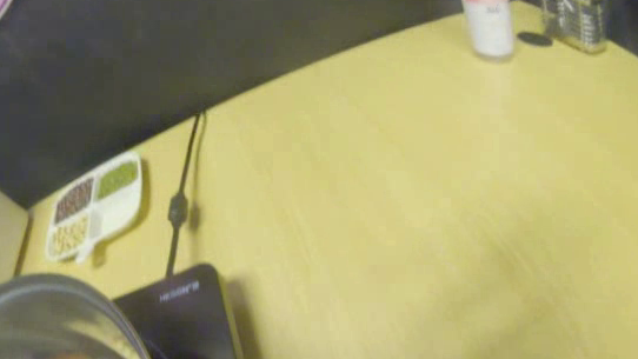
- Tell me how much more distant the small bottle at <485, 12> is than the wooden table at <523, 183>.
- 85 millimeters
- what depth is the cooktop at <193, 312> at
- 232 millimeters
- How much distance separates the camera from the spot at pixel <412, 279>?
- 273 millimeters
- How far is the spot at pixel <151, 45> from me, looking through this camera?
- 431 millimeters
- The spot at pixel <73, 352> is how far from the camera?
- 214 millimeters
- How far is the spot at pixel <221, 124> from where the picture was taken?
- 508 millimeters
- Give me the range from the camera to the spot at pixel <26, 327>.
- 204 millimeters
